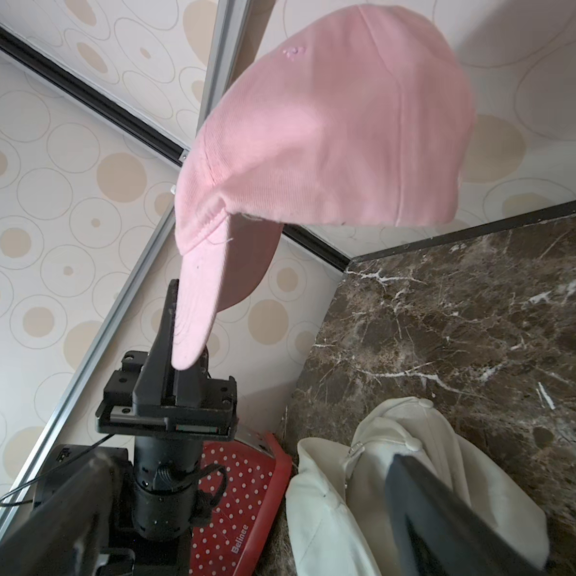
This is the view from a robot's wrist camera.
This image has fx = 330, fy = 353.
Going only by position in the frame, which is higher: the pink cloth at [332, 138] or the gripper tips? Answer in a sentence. In the frame, the pink cloth at [332, 138] appears higher than the gripper tips.
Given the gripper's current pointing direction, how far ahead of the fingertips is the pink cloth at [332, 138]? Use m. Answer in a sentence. In the pointing direction, the distance still to close between the jaws and the pink cloth at [332, 138] is 0.090m.
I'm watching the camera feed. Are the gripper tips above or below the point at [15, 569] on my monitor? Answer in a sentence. The gripper tips appear above the point at [15, 569] in the camera image.
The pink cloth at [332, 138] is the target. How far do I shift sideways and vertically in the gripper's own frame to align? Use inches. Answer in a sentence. To center the pink cloth at [332, 138] on the tool axis, the gripper moves 1.3in to the right and 3.1in up.
